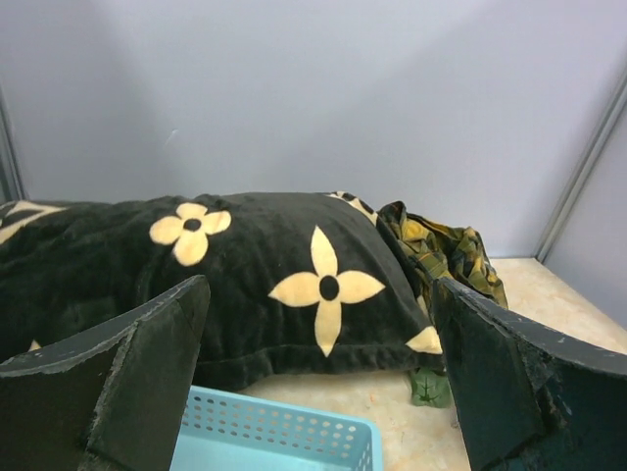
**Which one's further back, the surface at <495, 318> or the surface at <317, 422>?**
The surface at <317, 422>.

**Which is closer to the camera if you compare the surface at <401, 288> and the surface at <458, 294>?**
The surface at <458, 294>.

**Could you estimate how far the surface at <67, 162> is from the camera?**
Approximately 25.7 in.

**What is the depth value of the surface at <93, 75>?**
Approximately 23.5 in.

